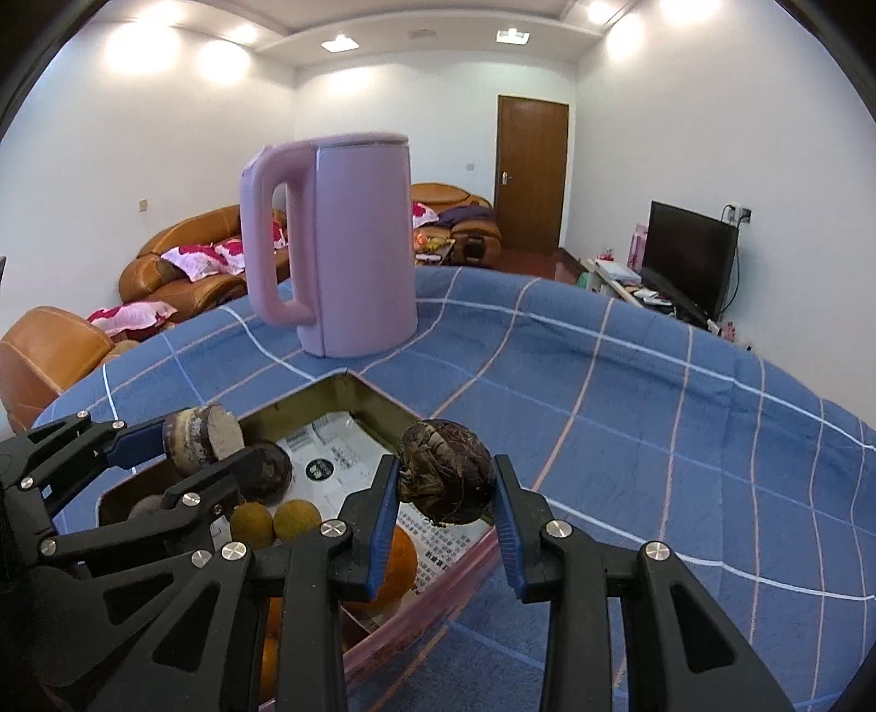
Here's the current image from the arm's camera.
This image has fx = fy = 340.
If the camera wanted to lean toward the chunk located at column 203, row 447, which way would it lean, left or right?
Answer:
left
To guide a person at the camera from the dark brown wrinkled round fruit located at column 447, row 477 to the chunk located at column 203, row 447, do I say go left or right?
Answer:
left
